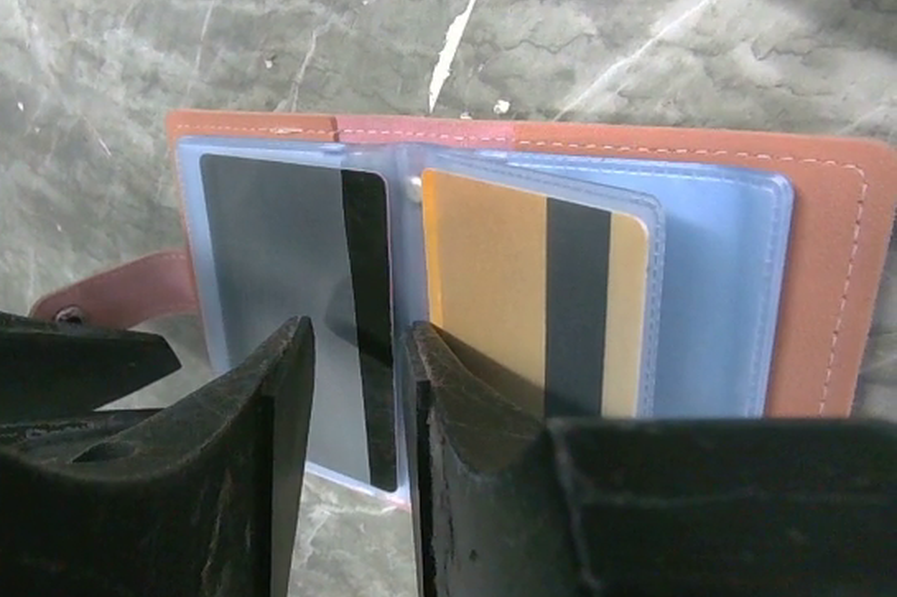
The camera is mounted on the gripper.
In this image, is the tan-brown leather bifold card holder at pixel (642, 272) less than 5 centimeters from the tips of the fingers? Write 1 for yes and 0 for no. 0
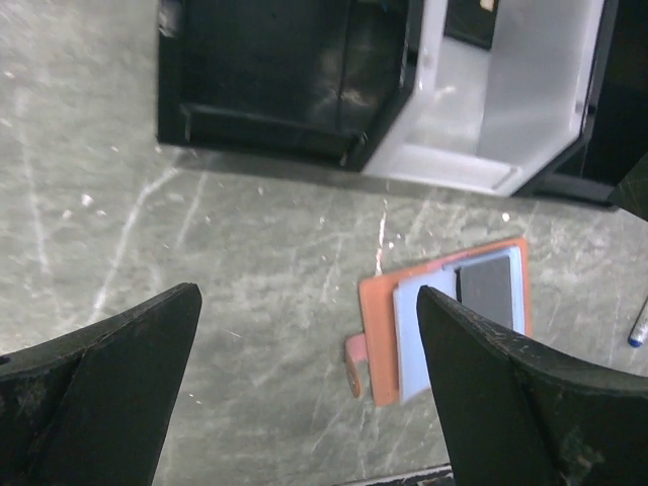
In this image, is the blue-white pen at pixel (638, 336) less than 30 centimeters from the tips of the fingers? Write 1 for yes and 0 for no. 0
